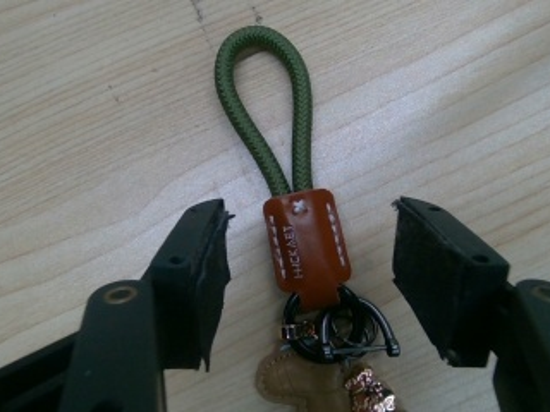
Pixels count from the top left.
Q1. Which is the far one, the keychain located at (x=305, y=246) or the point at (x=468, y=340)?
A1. It's the keychain located at (x=305, y=246).

